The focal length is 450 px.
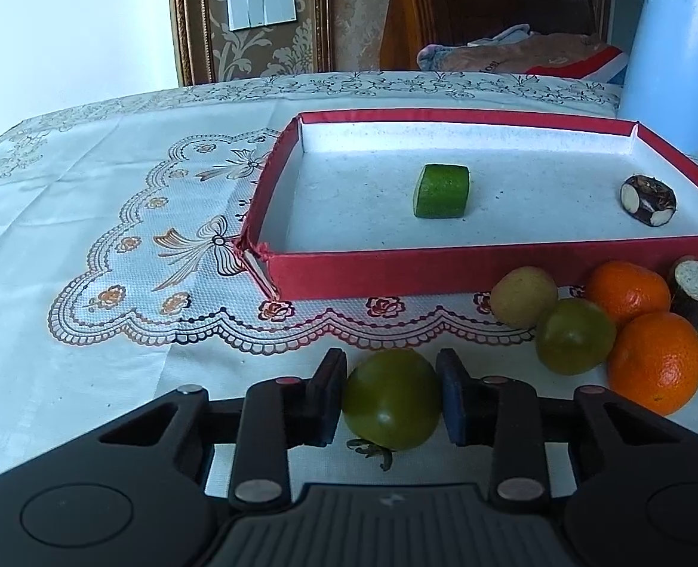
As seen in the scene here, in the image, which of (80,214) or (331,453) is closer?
(331,453)

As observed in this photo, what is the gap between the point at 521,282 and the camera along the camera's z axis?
0.619ft

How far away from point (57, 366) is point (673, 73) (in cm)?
58.0

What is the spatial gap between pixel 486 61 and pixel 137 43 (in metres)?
0.849

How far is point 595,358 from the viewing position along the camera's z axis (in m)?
0.159

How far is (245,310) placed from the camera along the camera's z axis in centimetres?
21.9

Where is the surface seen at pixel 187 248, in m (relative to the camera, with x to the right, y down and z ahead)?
(-0.099, -0.020, 0.260)

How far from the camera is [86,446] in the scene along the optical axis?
68 mm

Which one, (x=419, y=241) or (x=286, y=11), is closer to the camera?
(x=419, y=241)

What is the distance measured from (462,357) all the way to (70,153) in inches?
18.09

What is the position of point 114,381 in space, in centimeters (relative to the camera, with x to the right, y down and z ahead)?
(-10.7, 4.6, 18.1)

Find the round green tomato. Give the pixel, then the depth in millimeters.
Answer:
[391,398], 131 millimeters

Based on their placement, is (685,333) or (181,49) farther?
(181,49)

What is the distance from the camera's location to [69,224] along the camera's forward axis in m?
0.291

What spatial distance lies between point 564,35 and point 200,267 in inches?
74.21

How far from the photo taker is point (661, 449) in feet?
0.199

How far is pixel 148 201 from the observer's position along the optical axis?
312 mm

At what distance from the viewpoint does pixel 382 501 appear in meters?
0.060
